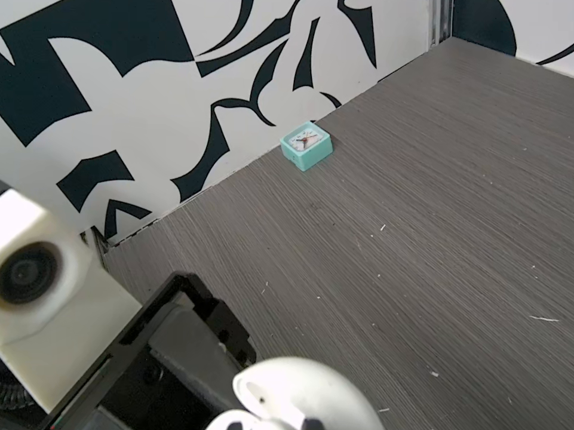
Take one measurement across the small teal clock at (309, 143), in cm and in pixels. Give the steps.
True span ≈ 6.9 cm
Edges: (288, 158), (326, 132)
Apparent span = √((326 − 288)² + (158 − 132)²) = 46 px
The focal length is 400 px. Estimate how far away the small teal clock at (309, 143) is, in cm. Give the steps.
Distance = focal length × true span ÷ apparent span = 400 × 6.9 ÷ 46 = 60.0 cm
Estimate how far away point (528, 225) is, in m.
0.449
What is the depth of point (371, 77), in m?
0.790
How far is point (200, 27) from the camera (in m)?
0.584
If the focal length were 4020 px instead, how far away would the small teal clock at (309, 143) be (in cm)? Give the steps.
Distance = focal length × true span ÷ apparent span = 4020 × 6.9 ÷ 46 = 603.0 cm
